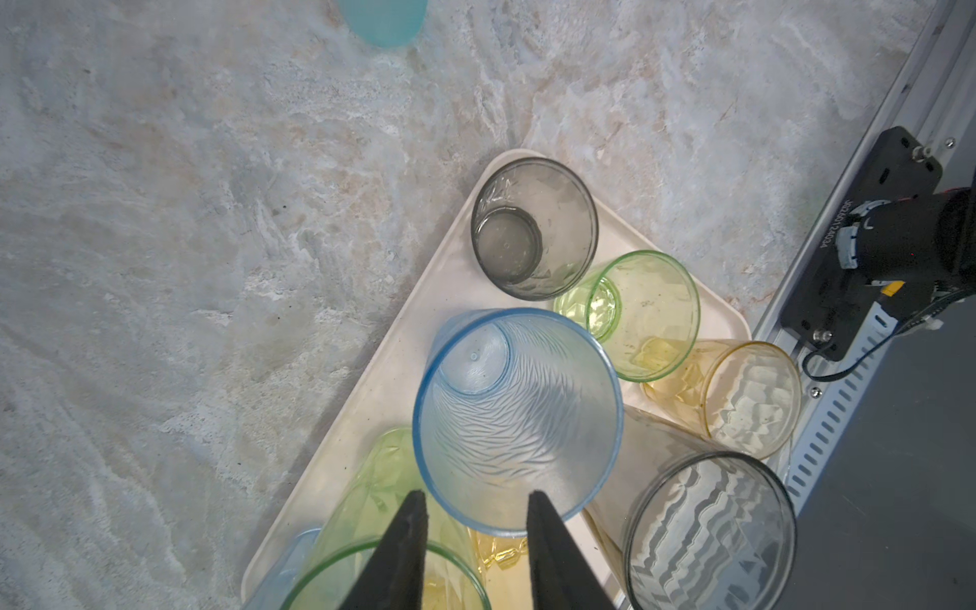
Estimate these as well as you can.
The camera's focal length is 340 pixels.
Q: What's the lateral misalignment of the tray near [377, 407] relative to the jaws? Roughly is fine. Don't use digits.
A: left: eight centimetres
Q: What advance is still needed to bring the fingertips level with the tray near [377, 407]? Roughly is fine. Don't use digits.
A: fourteen centimetres
